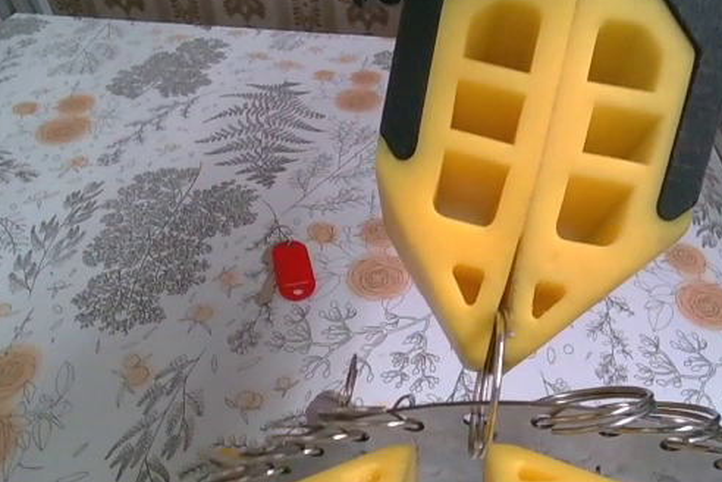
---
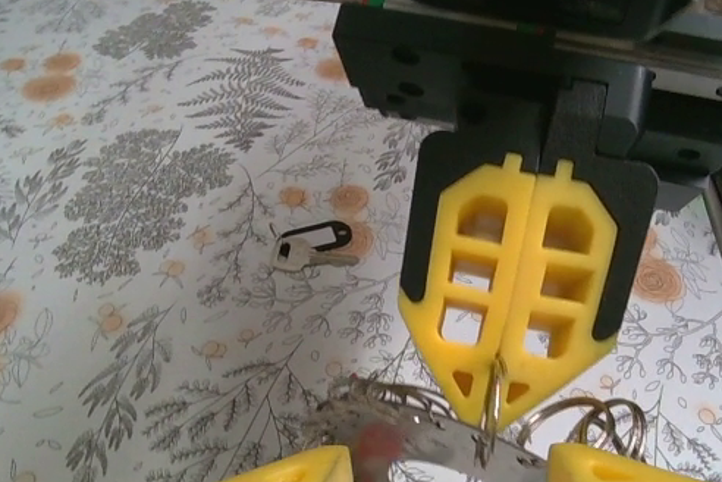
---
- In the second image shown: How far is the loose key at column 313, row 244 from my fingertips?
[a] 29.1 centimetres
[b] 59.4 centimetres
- [a]
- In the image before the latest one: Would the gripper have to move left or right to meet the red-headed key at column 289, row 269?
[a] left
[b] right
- [a]
